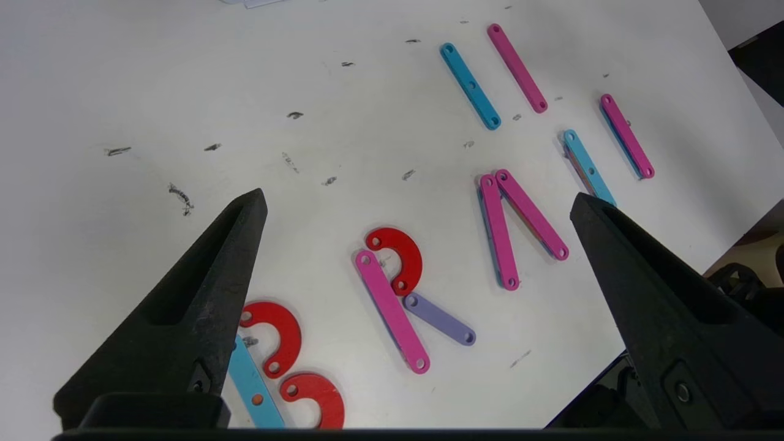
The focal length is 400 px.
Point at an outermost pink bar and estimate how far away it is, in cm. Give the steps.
Position in the image: (518, 198)
Endpoints: (497, 171), (566, 259)
Apparent span = √((566 - 497)² + (259 - 171)²) = 112 px
Actual span ≈ 13.1 cm
Distance = focal length · actual span / apparent span = 400 · 13.1 / 112 = 46.8 cm
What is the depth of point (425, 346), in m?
0.40
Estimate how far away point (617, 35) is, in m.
0.59
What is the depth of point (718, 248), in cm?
56.4
